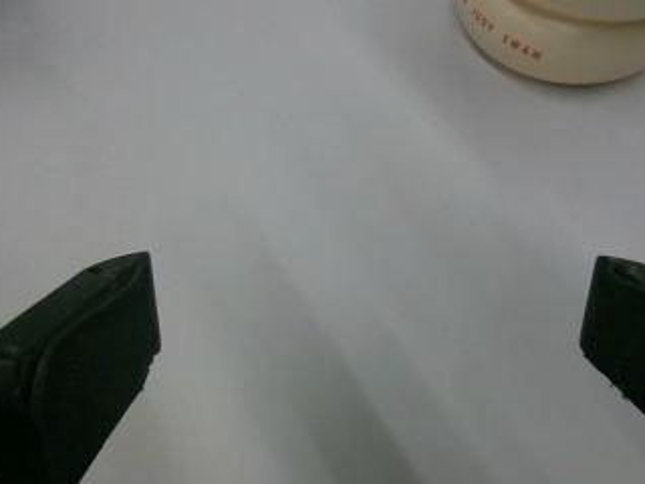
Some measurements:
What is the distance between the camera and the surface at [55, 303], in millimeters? 68 mm or so.
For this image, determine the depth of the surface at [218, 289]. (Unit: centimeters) 16.8 cm.
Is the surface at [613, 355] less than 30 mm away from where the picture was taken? no
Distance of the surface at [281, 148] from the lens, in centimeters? About 19.3 cm.
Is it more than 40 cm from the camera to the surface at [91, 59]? no
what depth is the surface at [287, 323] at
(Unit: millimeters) The depth is 161 mm.
